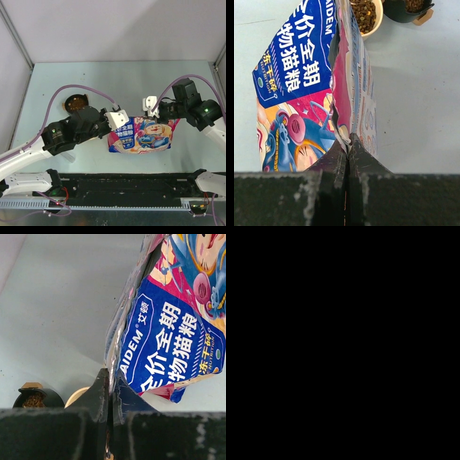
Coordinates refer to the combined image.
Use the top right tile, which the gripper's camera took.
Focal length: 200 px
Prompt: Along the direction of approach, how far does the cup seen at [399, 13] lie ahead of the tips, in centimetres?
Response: 36.9

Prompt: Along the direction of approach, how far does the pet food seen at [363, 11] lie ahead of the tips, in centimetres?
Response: 33.4

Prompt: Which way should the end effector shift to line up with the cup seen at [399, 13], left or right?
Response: right

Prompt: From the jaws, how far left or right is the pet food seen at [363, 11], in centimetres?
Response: 2.9 to the right

